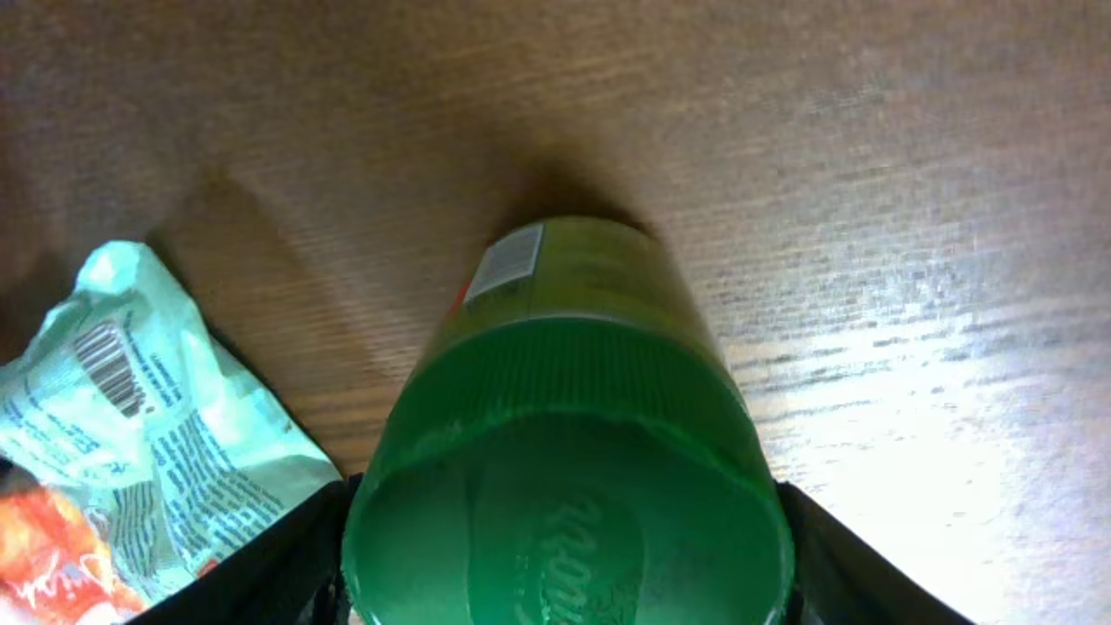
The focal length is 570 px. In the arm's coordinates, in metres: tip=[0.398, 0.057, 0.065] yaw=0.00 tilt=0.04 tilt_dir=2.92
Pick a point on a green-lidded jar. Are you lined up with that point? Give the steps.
Green-lidded jar: pixel (565, 504)
Where the gripper would land: (561, 331)
Gap right in the image ≈ 0.003 m
Gap up in the image ≈ 0.022 m (as if seen from straight overhead; perspective puts the point's pixel below the landing spot)
Image right, in the arm's axes = (cos(yaw), sin(yaw)) = (cos(0.00), sin(0.00)) = (1.000, 0.000)
Image up, in the arm's axes = (-sin(yaw), cos(yaw)) = (0.000, 1.000)
Move = gap right × image right + gap up × image up = 0.003 × (1.000, 0.000) + 0.022 × (0.000, 1.000) = (0.003, 0.022) m
Target = tip + move = (0.398, 0.057) + (0.003, 0.022) = (0.401, 0.079) m
Length of the move = √(0.003² + 0.022²) = 0.022 m
Lined up (within 0.02 m)? 0.022 ≥ 0.02, so no
